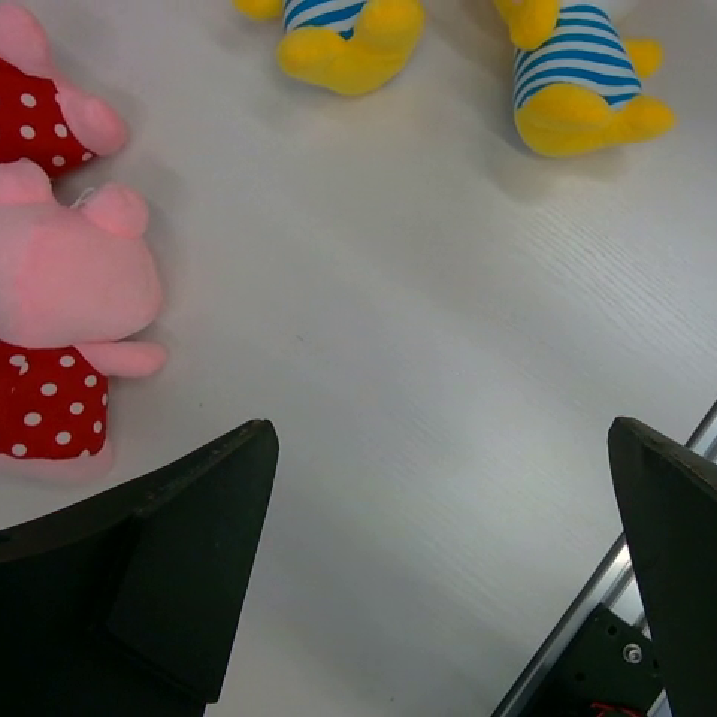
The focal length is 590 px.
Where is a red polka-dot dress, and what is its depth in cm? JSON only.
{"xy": [29, 402], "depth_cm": 34.5}
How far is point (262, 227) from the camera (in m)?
0.424
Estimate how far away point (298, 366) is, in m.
0.421
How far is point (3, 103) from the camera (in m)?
0.360
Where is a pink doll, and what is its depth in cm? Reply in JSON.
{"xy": [59, 280], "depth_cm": 33.6}
